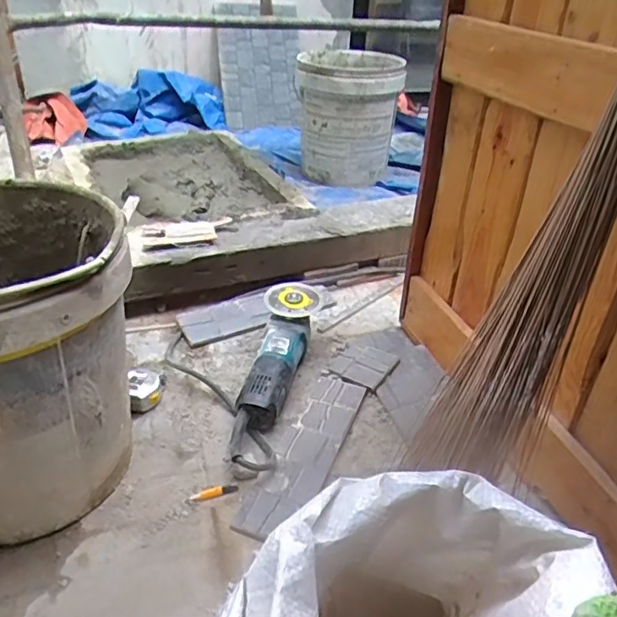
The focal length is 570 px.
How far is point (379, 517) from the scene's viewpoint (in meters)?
0.409

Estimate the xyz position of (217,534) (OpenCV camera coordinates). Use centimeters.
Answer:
(-10.6, 26.3, 66.7)

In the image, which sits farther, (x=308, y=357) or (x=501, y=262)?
(x=308, y=357)

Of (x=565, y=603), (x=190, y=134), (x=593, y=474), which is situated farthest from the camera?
(x=190, y=134)

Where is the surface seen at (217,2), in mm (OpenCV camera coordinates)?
(-299, -1004, 1887)

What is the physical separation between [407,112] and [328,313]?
146.2cm

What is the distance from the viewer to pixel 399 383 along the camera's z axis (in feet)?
2.941

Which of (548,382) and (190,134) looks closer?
(548,382)

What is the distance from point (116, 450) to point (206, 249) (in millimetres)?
436

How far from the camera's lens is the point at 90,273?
530 mm

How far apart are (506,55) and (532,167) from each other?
0.460 feet

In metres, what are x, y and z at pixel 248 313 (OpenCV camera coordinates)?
(-0.106, 0.010, 1.025)

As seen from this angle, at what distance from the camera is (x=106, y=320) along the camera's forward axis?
59.6 centimetres

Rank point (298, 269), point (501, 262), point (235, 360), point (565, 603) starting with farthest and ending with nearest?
point (298, 269) > point (235, 360) > point (501, 262) > point (565, 603)

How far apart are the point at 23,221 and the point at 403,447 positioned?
579 mm

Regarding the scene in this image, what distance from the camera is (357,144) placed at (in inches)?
62.98

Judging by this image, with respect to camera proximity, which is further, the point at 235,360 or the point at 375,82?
the point at 375,82

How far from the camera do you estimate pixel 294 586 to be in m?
0.383

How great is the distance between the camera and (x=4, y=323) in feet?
1.592

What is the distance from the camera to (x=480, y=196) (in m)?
0.803

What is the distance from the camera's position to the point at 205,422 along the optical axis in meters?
0.822

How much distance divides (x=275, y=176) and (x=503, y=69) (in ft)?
2.844

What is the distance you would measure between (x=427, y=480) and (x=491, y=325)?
8.41 inches
